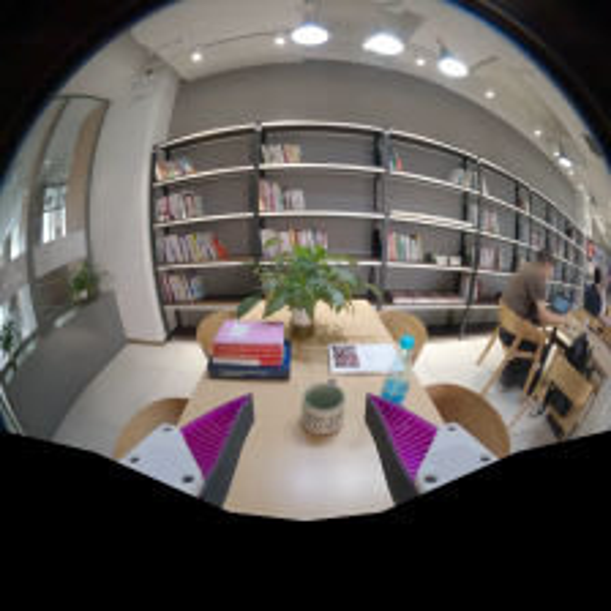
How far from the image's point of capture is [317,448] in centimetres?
45.4

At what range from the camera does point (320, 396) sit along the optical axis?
1.800 feet

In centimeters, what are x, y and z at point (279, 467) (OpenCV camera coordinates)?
(-5.5, 33.5, 40.4)

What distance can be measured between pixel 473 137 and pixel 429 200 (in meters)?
1.240

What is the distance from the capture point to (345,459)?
1.388 feet

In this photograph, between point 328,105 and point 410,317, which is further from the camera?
point 328,105

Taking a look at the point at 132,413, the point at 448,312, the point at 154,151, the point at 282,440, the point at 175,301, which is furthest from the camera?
the point at 448,312

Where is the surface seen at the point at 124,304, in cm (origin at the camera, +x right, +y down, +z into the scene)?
(-197.3, -0.6, 201.5)

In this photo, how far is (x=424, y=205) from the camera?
6.738ft

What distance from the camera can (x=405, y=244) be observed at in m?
2.029

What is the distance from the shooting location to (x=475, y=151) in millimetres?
1772

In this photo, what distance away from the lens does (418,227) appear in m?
2.138

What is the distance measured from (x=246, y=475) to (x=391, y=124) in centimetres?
273.7

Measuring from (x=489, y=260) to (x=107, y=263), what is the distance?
4.230 m

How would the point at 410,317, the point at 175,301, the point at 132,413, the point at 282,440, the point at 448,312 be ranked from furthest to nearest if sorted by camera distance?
the point at 448,312 > the point at 175,301 > the point at 132,413 > the point at 410,317 > the point at 282,440

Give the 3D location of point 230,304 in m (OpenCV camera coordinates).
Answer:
(-0.714, -0.006, 2.169)

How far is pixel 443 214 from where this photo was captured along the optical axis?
2077 millimetres

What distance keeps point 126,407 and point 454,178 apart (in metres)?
3.545

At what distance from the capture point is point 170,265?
1.974m

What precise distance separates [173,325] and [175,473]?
279.5 centimetres

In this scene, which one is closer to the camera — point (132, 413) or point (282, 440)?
point (282, 440)

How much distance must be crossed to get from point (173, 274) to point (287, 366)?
2148 millimetres

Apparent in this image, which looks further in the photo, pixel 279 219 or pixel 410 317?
pixel 279 219
